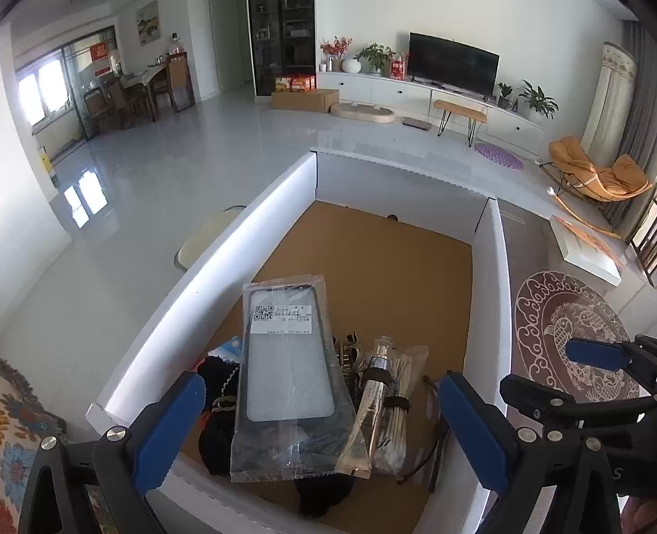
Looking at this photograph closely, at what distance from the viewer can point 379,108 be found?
2.52m

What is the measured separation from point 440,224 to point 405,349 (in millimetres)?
231

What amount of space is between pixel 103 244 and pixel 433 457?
2.04 meters

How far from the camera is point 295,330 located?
21.4 cm

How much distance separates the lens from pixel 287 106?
8.545 ft

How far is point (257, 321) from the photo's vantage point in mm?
221

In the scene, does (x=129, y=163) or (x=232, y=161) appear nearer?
(x=232, y=161)

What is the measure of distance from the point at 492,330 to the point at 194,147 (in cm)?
269.5

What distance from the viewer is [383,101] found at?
97.91 inches

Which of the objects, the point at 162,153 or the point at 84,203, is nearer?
the point at 84,203

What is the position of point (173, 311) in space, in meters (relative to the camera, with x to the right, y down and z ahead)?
(-0.154, 0.041, 0.247)

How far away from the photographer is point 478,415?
0.226ft

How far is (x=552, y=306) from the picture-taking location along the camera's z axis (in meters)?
0.36

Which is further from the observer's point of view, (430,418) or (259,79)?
(259,79)

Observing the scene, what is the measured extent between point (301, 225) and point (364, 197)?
11.6 cm

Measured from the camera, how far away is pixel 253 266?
0.37 m

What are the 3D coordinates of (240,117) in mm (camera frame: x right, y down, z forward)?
(-940, -1658, 2670)
